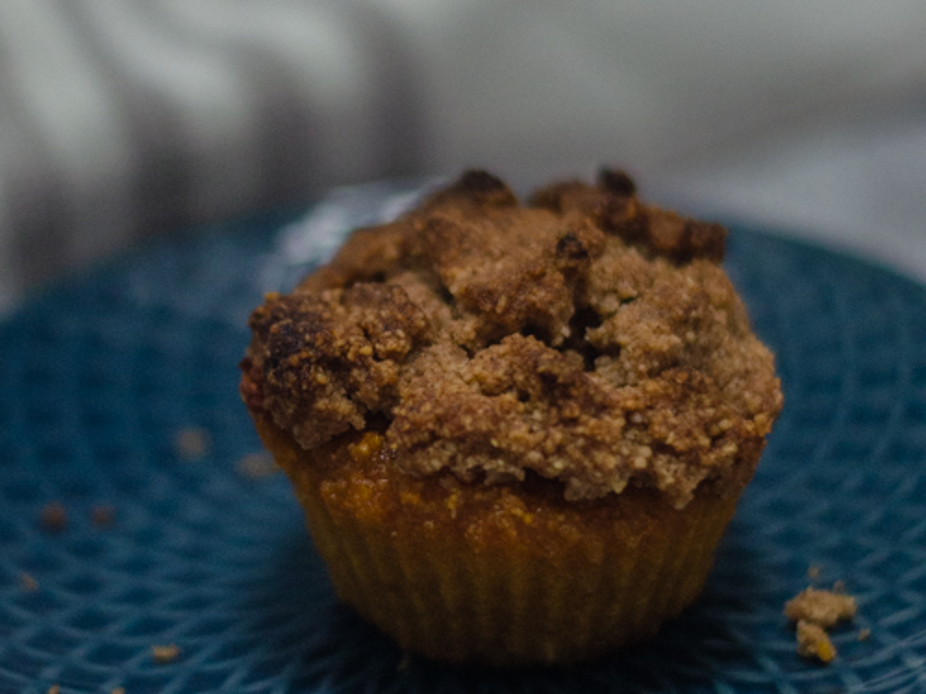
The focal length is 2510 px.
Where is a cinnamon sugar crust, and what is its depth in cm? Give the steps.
Position in the image: (525, 343)
Opposite edges: (250, 324), (773, 361)
Span in pixels = √((773 − 250)² + (361 − 324)²) = 524 px
Physical span ≈ 7.0 cm
Depth = focal length × physical span / span in pixels = 2510 × 7.0 / 524 = 33.5 cm
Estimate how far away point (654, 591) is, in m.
0.34
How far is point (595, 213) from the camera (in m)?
0.35
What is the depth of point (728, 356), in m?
0.34
